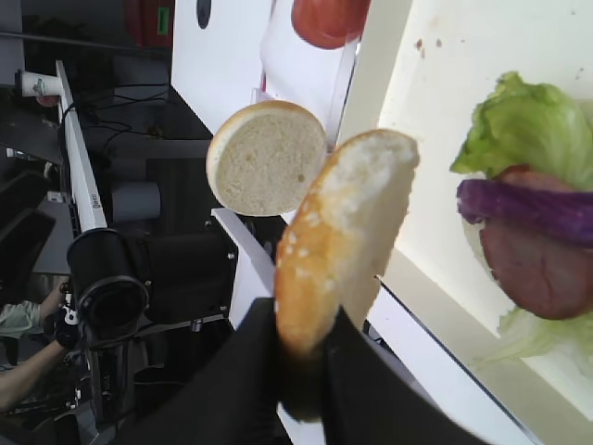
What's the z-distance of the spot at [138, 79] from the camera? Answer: 114.8 in
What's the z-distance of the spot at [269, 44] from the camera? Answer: 16.6 in
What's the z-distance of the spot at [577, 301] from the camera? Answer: 6.7 in
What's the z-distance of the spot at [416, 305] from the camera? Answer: 10.1 in
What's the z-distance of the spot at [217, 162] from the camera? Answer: 12.4 in
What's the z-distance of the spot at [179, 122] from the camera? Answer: 114.3 in
